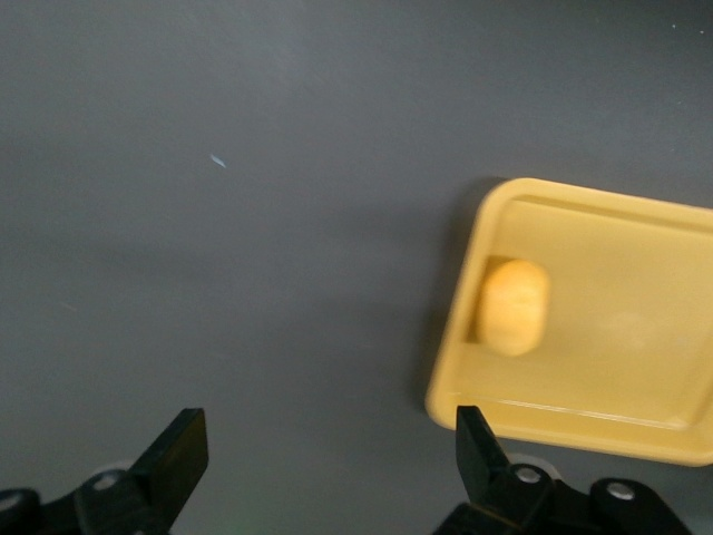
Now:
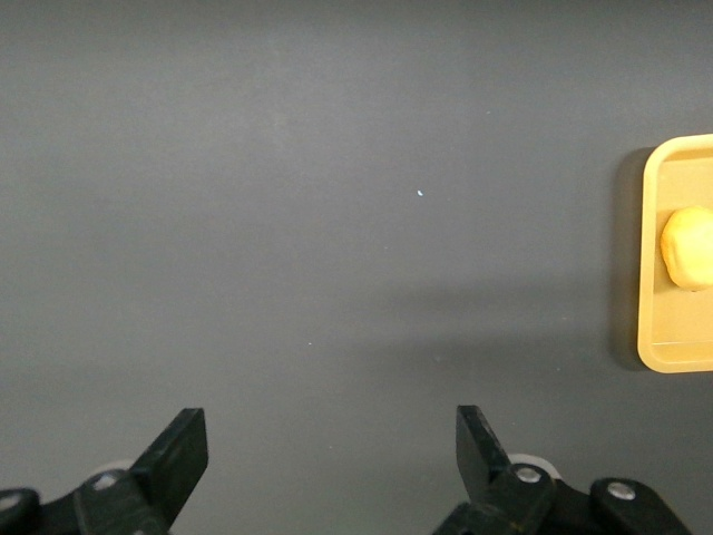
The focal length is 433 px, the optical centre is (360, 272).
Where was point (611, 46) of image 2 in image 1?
[486, 37]
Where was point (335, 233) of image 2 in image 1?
[110, 186]
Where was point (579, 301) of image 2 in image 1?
[387, 331]
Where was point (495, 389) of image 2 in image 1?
[278, 400]
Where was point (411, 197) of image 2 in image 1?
[208, 165]
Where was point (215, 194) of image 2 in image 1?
out of view
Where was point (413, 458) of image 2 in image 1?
hidden
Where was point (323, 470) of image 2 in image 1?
[80, 442]
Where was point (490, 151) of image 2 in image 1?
[314, 132]
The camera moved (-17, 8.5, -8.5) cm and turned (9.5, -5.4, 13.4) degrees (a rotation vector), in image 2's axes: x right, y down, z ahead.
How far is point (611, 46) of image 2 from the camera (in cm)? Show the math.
Match in image 1: (486, 37)
Lens distortion: small
Without the rotation = (486, 37) rotated by (-9.5, 5.4, -13.4) degrees = (472, 92)
Parallax in x = 472 − 611 = -139 px
Pixels from centre = 472 − 360 = 112 px
Depth = (focal length × move right − pixels from centre × move ahead) / parallax = (433 × (-17) − 112 × (-8.5)) / (-139) = (-7361 − (-952)) / (-139) = -6409 / (-139) = 46.1 cm
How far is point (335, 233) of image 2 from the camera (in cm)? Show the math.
Match in image 1: (110, 186)
Lens distortion: small
Without the rotation = (110, 186) rotated by (-9.5, 5.4, -13.4) degrees = (159, 313)
Parallax in x = 159 − 335 = -176 px
Pixels from centre = 159 − 360 = -201 px
Depth = (focal length × move right − pixels from centre × move ahead) / parallax = (433 × (-17) − (-201) × (-8.5)) / (-176) = (-7361 − 1708.5) / (-176) = -9069.5 / (-176) = 51.5 cm
